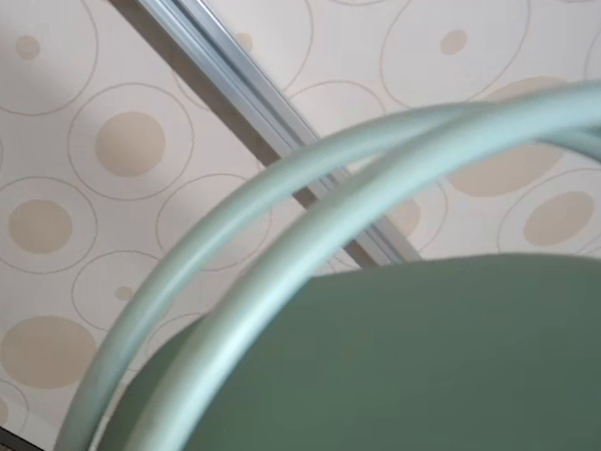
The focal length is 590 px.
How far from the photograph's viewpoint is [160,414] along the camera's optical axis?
69mm

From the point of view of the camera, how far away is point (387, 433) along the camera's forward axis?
7.3 cm

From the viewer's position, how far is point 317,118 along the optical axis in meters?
0.508

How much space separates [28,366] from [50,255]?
14.7 centimetres

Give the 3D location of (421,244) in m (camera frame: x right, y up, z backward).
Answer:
(0.099, -0.018, -0.624)

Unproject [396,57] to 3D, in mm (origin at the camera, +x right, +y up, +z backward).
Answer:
(62, 117, -499)

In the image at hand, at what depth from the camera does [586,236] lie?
26.80 inches

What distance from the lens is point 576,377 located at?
0.252ft

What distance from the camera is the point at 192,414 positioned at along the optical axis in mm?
70

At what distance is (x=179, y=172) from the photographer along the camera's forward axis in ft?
1.630

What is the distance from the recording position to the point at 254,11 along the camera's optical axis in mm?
439

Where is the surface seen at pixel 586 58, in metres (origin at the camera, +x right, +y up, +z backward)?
(0.197, 0.117, -0.554)

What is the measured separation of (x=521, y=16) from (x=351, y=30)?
0.123 metres

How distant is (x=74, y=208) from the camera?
48.4 centimetres

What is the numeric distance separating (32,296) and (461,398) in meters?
0.525
